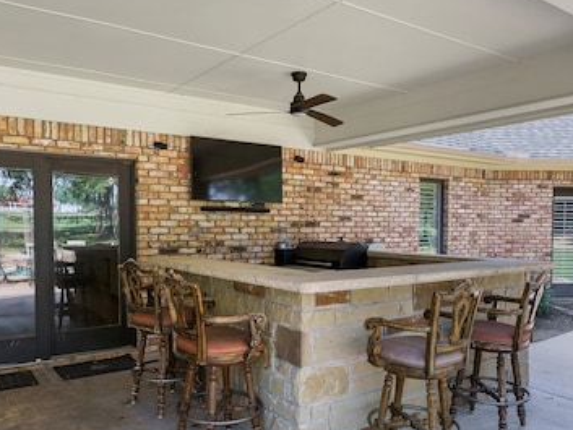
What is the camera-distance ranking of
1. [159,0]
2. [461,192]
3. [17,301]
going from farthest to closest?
1. [461,192]
2. [17,301]
3. [159,0]

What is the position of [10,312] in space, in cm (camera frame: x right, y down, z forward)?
(-261, 93, 462)

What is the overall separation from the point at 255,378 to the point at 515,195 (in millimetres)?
7375

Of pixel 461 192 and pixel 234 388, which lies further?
pixel 461 192

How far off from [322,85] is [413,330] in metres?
3.14

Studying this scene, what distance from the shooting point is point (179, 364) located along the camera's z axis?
14.2 ft

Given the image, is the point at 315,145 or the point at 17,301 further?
the point at 315,145

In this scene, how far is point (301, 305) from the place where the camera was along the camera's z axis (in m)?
2.88

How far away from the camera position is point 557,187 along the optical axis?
9212 mm

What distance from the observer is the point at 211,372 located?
295 cm

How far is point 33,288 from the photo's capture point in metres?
4.74

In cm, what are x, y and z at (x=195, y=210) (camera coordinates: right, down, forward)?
(-104, -5, 568)

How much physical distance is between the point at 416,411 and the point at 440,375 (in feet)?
3.09

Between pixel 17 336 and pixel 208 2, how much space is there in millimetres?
3529

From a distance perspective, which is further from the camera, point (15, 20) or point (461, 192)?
point (461, 192)

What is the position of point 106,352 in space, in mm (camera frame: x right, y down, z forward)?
(-1879, 1442, 5076)

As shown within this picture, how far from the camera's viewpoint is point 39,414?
353 centimetres

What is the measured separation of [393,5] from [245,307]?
7.25ft

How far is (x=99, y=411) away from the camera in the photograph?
360 centimetres

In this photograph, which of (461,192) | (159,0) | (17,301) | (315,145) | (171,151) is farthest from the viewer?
(461,192)

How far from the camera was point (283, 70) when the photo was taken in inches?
184

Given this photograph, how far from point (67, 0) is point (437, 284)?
10.3ft

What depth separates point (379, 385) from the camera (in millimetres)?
3241
